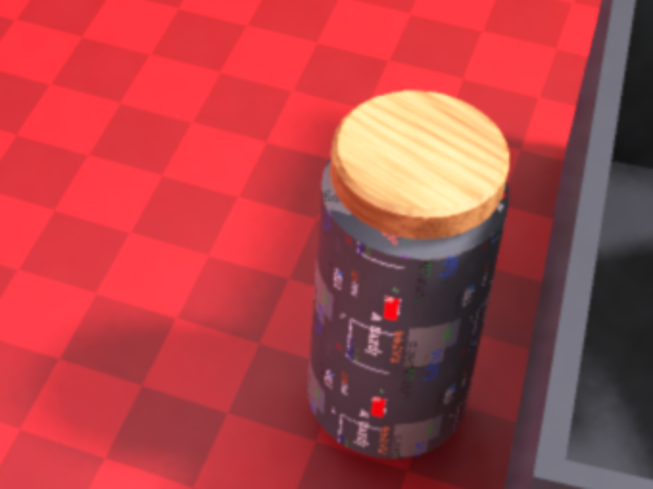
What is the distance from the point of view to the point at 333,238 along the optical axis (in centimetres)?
52.6

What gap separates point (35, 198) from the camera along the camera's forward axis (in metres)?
0.690

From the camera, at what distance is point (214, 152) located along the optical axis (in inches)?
28.17

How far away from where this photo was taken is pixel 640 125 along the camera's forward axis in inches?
27.55

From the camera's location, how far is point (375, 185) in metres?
0.503

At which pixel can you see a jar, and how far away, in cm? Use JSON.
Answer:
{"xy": [404, 271], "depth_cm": 51.5}

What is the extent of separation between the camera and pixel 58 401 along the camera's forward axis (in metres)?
0.617

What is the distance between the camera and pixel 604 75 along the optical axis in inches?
20.12
